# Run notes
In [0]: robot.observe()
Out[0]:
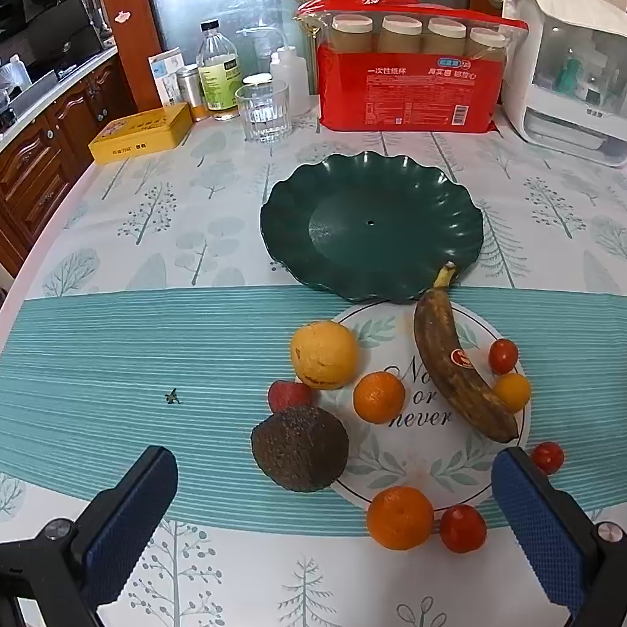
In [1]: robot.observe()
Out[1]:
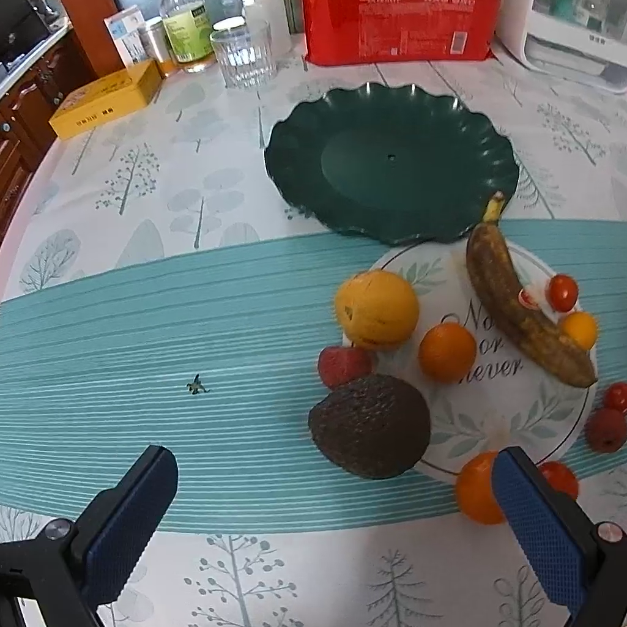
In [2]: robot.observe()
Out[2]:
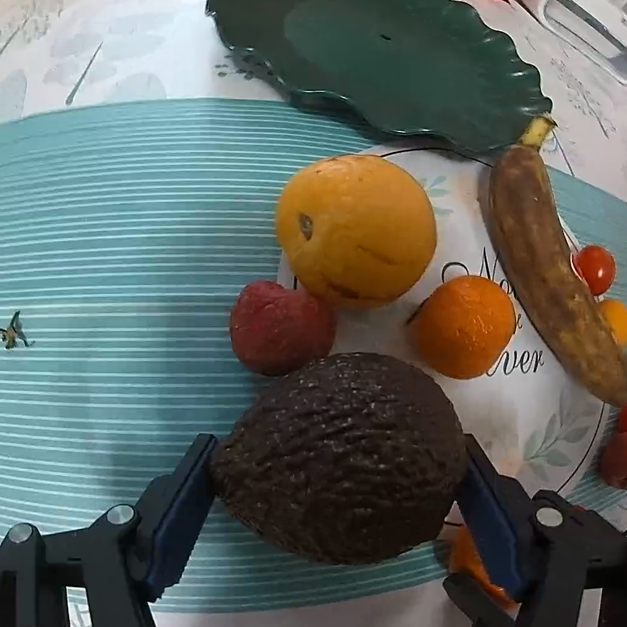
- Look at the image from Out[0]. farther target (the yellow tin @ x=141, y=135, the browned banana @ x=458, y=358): the yellow tin
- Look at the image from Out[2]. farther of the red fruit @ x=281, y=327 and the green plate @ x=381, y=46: the green plate
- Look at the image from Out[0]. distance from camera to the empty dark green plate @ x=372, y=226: 39.6 centimeters
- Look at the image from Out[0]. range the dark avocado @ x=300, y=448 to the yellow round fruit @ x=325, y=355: 7.3 centimeters
